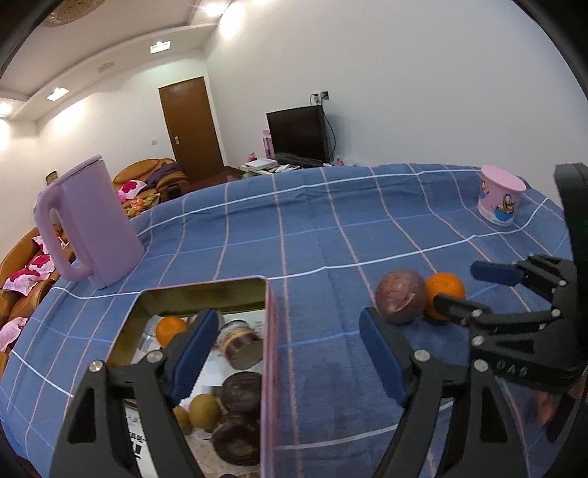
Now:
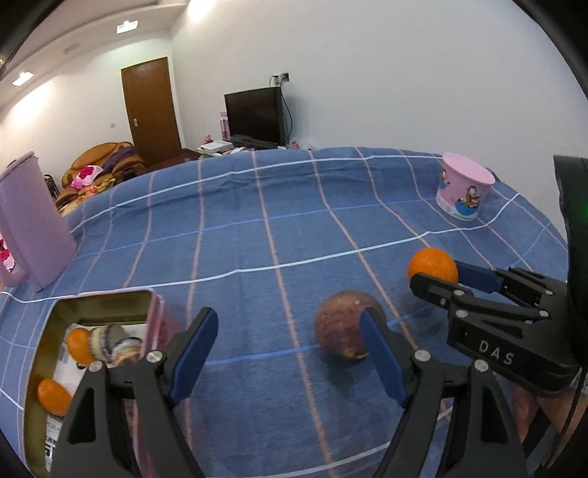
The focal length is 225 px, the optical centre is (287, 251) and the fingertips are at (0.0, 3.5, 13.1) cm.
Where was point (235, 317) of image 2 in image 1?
[330, 303]
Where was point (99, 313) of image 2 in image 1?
[184, 306]
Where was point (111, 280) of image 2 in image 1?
[194, 277]
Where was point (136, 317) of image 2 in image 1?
[229, 308]
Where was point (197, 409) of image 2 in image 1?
[303, 381]
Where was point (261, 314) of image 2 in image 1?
[352, 300]
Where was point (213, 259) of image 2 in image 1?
[300, 259]
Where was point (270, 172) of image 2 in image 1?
[338, 186]
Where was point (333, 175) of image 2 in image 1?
[391, 189]
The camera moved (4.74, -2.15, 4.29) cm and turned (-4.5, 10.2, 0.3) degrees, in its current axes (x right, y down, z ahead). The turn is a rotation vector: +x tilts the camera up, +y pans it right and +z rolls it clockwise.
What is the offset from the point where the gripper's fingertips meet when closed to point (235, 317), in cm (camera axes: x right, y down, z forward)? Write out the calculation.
In image 1: (330, 303)
Lens distortion: too large to triangulate
Depth ≈ 18.1 cm
Right of the camera ≈ -4.4 cm
Down from the camera ≈ 5.6 cm
Offset = (right, down, depth) - fingertips = (-4.4, 5.6, 18.1) - (0.0, 3.5, 13.1) = (-4.4, 2.1, 5.0) cm
Between the fingers? no
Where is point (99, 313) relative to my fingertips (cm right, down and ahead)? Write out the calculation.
In image 1: (184, 306)
Lens distortion: too large to triangulate
Depth ≈ 15.6 cm
Right of the camera ≈ -18.5 cm
Down from the camera ≈ 6.0 cm
Offset = (right, down, depth) - fingertips = (-18.5, 6.0, 15.6) - (0.0, 3.5, 13.1) = (-18.5, 2.5, 2.5) cm
Between the fingers? no
